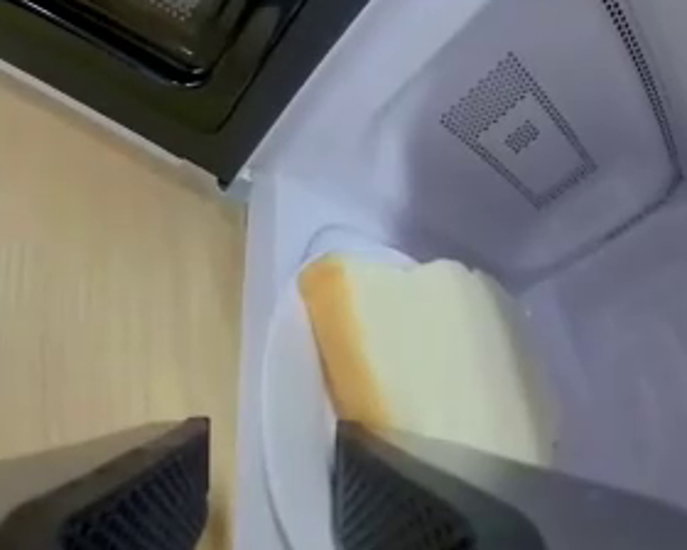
Input: Looking at this photo, what's the depth of the spot at pixel <271, 35>? No need to be exact. Spell it out.
Output: one hundred forty-three millimetres
Input: Pick the farther one: the spot at pixel <23, 359> or the spot at pixel <143, 92>.
Output: the spot at pixel <143, 92>
Input: what is distance between the spot at pixel <165, 371> and the spot at pixel <143, 92>
No need to be exact. Spell it out.
Output: one hundred forty millimetres
